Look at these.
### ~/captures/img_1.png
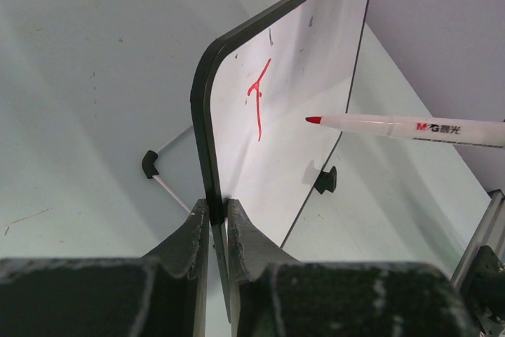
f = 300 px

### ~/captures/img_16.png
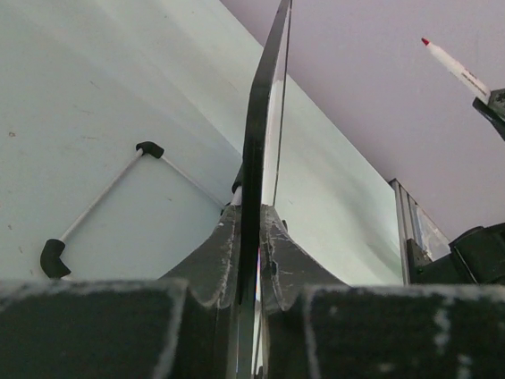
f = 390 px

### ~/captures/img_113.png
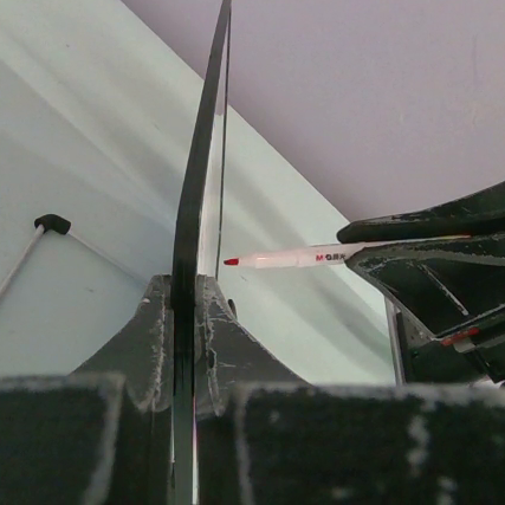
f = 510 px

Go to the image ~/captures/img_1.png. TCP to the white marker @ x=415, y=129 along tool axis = 0.3 in
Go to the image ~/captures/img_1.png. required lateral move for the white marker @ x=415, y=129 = right
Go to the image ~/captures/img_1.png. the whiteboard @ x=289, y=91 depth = 7.3 in
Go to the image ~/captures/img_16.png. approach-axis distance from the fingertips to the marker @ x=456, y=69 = 7.1 in
